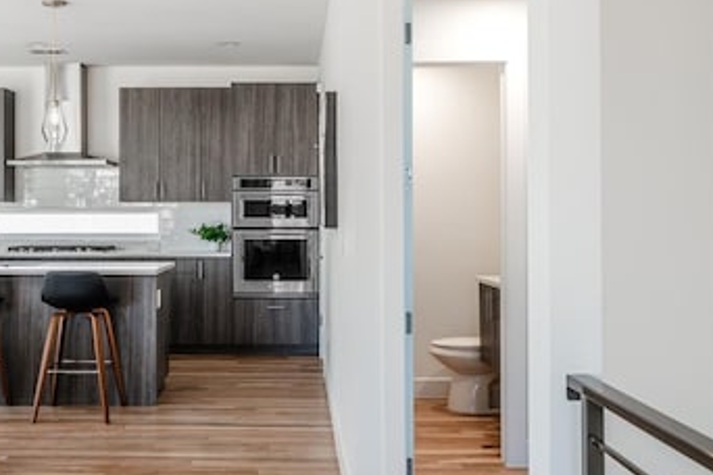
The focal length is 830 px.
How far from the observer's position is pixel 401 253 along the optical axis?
3.41m

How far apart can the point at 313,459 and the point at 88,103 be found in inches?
188

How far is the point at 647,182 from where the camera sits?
349 centimetres

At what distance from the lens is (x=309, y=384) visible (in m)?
6.32

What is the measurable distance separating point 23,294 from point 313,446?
225 cm

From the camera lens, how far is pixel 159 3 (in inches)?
213

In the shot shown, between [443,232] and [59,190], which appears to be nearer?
[443,232]

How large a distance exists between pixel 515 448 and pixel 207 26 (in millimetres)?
3733

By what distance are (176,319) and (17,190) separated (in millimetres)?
2016

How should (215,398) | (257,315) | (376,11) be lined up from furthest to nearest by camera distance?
(257,315) > (215,398) > (376,11)

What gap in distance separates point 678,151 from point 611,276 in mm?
572

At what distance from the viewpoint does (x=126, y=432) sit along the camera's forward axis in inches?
189

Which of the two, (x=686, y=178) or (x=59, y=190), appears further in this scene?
(x=59, y=190)

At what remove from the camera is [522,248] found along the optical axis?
4.48m

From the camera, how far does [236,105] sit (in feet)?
24.8

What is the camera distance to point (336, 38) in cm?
463

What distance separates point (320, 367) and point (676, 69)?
4.24 m

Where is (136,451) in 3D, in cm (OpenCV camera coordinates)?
(-119, 115, 444)

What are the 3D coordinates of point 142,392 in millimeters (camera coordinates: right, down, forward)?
(-1428, 1036, 5475)

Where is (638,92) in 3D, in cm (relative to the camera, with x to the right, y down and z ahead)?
(113, -59, 347)

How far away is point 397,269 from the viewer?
3.41 meters

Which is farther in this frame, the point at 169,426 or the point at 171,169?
the point at 171,169

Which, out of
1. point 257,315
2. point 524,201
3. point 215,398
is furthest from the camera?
point 257,315
